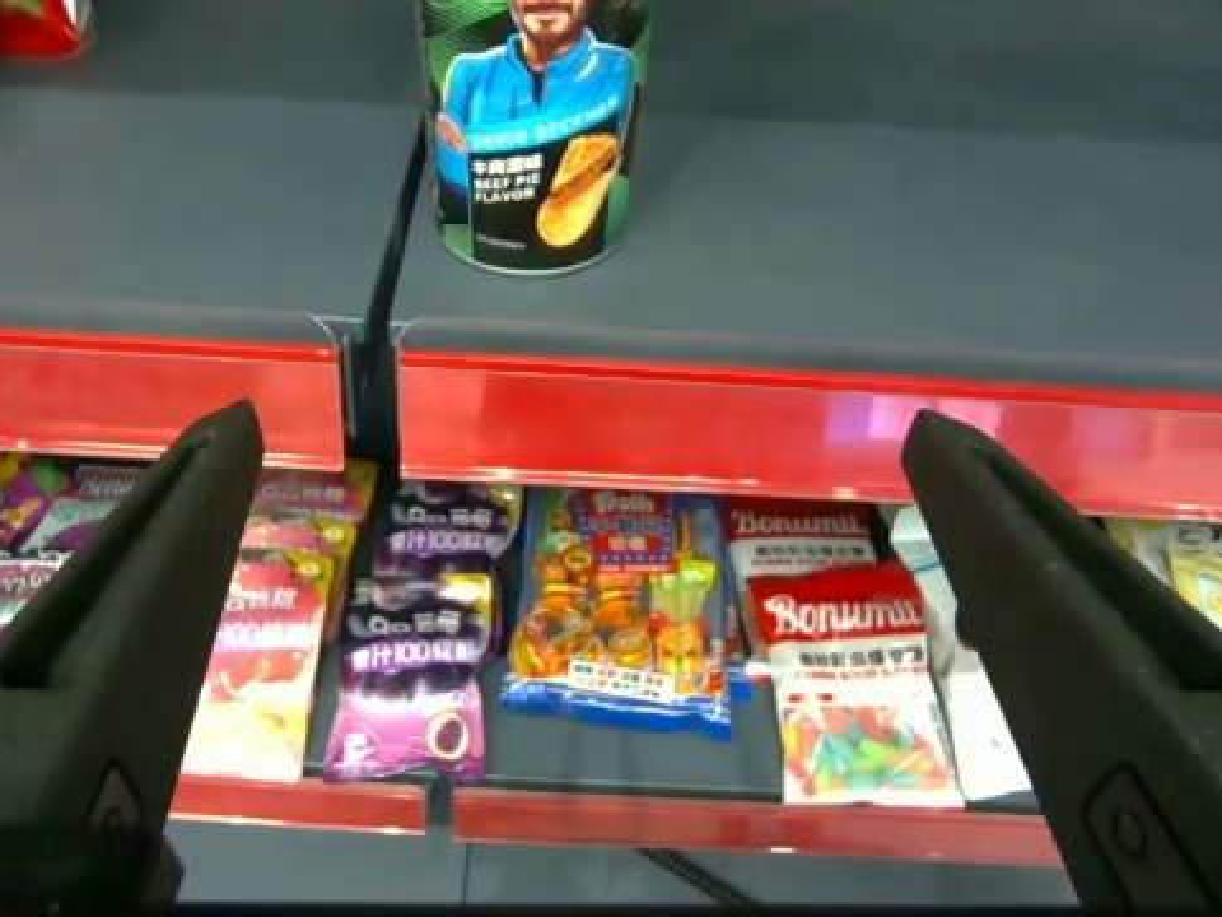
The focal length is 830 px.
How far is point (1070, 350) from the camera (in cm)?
24.9
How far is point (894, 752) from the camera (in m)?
0.57
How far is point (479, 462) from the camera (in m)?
0.25
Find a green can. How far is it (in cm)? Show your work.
Pixel: (533, 131)
Edges: (434, 137), (632, 137)
Size in pixels = 632 - 434 = 198 px
Physical size ~ 5.8 cm
Depth = focal length * physical size / size in pixels = 830 * 5.8 / 198 = 24.3 cm
